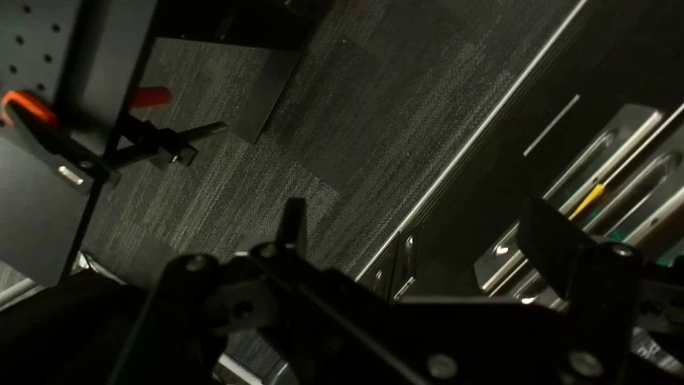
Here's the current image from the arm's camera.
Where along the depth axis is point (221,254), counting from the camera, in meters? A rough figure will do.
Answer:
I'd say 1.41 m.
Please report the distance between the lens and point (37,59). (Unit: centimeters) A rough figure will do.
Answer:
Roughly 33 cm.
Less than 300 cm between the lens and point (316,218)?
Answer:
yes
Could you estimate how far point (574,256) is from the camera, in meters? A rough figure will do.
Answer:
Roughly 0.13 m.
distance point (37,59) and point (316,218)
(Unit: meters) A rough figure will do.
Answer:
approx 1.01 m
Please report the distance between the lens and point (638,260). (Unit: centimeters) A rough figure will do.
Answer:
Approximately 11 cm.
